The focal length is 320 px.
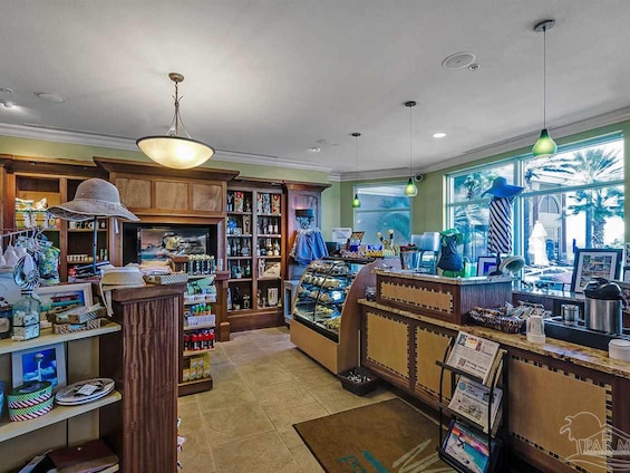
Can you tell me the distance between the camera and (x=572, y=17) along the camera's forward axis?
2.27m

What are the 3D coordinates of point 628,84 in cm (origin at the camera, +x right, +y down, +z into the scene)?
(310, -151, 328)

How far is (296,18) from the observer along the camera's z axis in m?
2.21

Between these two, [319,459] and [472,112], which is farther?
[472,112]

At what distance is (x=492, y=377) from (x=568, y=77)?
115 inches

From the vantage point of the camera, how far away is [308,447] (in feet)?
8.00

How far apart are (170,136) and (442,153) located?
4.74 m

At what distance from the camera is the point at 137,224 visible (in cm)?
467

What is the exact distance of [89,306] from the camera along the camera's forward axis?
1.67 metres

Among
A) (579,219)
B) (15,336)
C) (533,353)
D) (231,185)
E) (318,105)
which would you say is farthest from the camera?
(231,185)

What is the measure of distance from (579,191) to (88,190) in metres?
5.65

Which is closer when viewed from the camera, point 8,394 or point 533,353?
point 8,394

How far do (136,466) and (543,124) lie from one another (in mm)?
5476

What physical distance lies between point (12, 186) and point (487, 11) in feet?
18.2

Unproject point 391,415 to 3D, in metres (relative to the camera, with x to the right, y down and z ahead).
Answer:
(0.69, 1.62, 2.92)

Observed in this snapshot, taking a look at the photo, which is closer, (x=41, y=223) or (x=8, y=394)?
(x=8, y=394)

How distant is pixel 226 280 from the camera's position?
15.4ft

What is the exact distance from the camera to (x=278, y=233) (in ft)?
19.9

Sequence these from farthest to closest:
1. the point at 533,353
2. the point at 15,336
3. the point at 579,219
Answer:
the point at 579,219 > the point at 533,353 > the point at 15,336

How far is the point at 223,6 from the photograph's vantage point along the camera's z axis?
2087 mm

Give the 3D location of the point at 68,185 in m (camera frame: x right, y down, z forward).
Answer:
(-3.56, -0.73, 4.47)

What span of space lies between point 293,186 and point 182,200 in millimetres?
2041

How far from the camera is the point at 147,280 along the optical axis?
1.82 meters
